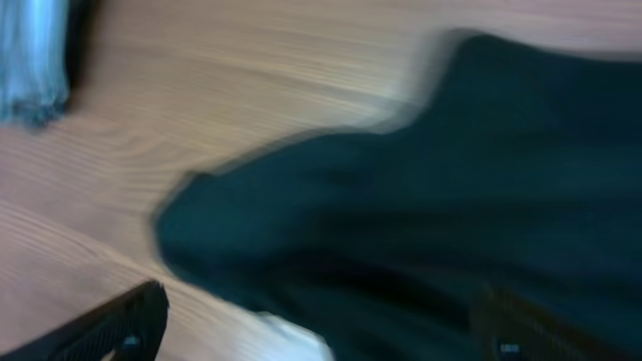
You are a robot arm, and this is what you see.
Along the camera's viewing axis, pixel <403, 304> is 26.7 centimeters out.
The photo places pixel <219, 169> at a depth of 31.4 centimeters.
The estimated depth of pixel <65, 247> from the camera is 34.9 centimeters.
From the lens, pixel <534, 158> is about 25.2 centimeters away.
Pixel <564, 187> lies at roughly 24.6 centimeters from the camera.
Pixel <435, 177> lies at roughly 26.8 centimeters from the camera.
